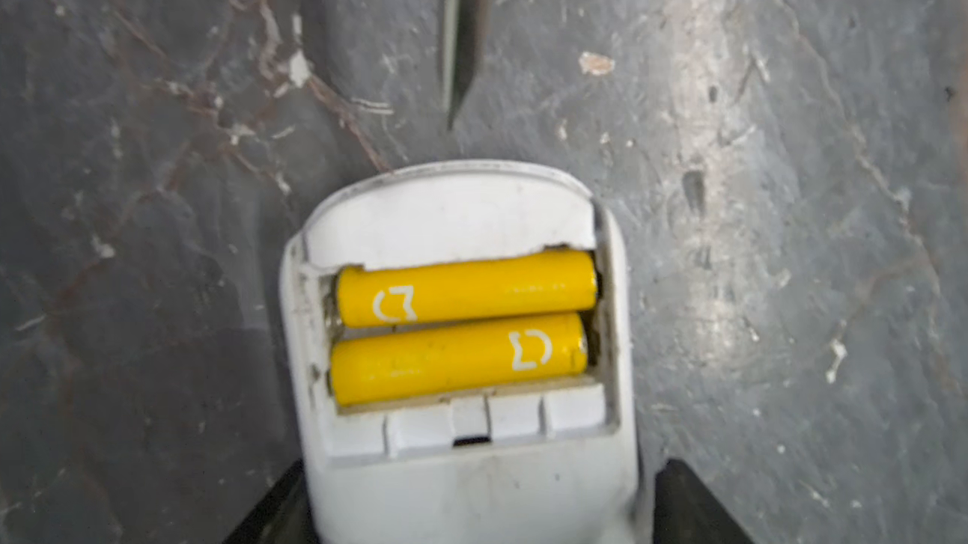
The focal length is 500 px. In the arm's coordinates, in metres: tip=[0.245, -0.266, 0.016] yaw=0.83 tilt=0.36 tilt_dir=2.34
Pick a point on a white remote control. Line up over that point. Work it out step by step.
White remote control: at (478, 533)
Spot straight below the gripper: (486, 495)
Offset right in the image ≈ -0.002 m
Offset up in the image ≈ 0.002 m
Image right, in the arm's axes = (cos(yaw), sin(yaw)) = (cos(0.83), sin(0.83)) = (0.675, 0.738)
Image up, in the arm's axes = (-sin(yaw), cos(yaw)) = (-0.738, 0.675)
Move = offset right × image right + offset up × image up = -0.002 × (0.675, 0.738) + 0.002 × (-0.738, 0.675) = (-0.003, 0.000) m
Target = tip + move = (0.245, -0.266) + (-0.003, 0.000) = (0.242, -0.266) m
Length of the move = √((-0.003)² + 0.000²) = 0.003 m
Lined up before moving (within 0.02 m)? 0.003 < 0.02, so yes
